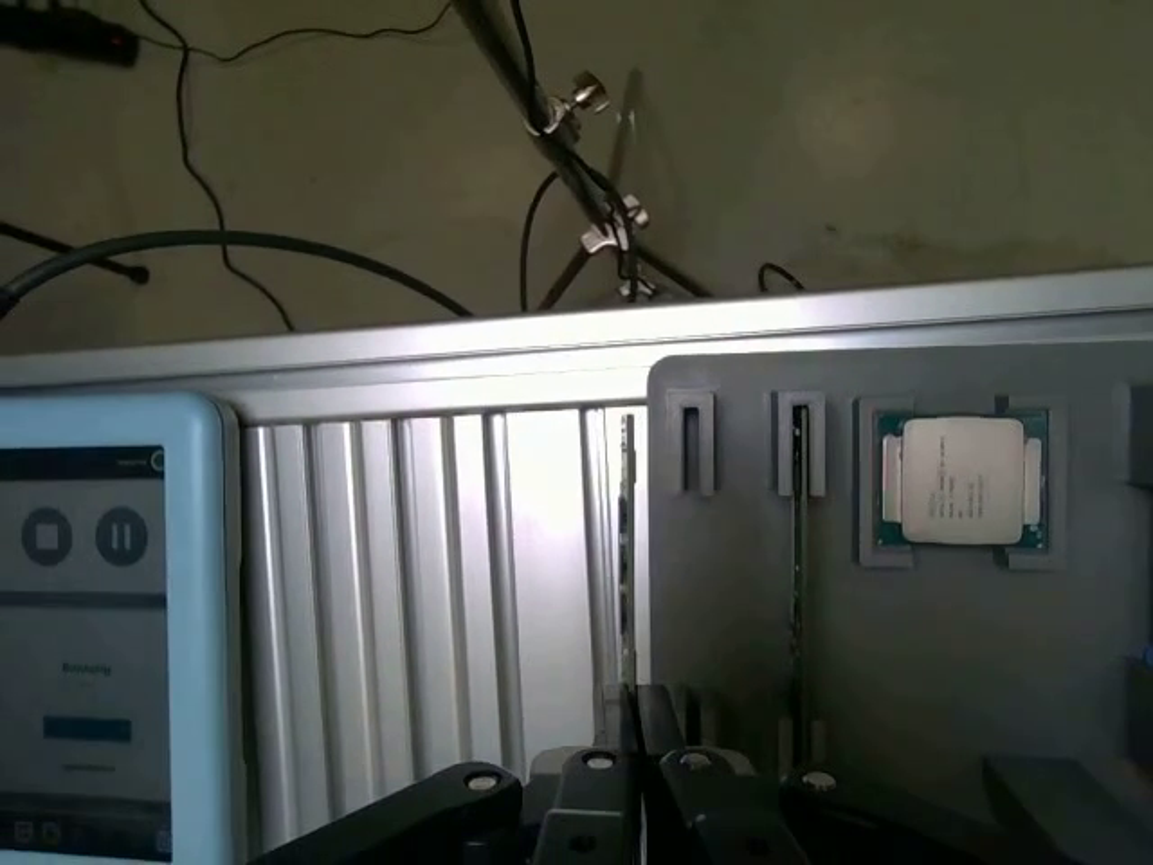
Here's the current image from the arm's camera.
1. Of the two ends of the x-interval covering the processor chip at <959, 476> and the tablet, which, right or left, is set by the tablet?
left
2. With x growing to the right, is centre_x minus the grey parts holder at <901, 631>'s x less than zero?
yes
3. From the camera's view, does putting your hand on the left side of the tablet and pushing move the tablet toward the processor chip at <959, 476>?
yes
